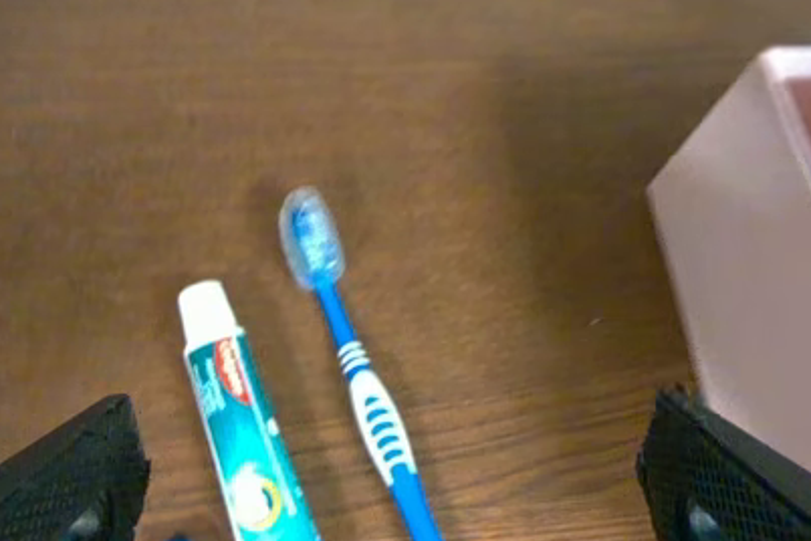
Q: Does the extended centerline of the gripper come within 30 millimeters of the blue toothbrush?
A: No
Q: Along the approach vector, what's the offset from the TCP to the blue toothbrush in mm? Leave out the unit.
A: 143
